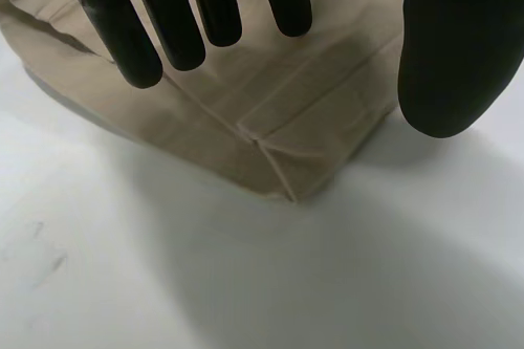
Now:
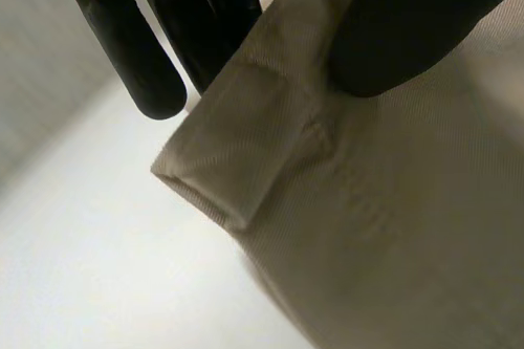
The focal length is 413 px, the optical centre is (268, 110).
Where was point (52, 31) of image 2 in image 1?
out of view
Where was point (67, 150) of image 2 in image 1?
out of view
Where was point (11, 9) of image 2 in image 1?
out of view
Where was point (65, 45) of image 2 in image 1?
out of view
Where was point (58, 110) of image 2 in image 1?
out of view
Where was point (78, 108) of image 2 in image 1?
out of view
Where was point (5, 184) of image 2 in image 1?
out of view
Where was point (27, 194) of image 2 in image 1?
out of view
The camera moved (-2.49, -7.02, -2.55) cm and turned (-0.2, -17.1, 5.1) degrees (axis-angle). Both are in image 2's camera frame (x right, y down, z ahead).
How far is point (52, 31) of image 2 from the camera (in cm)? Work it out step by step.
Same point in image 1: out of view, so can't triangulate
Depth ≈ 63.2 cm
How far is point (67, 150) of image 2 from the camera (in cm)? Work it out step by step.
Same point in image 1: out of view, so can't triangulate
Depth ≈ 64.4 cm
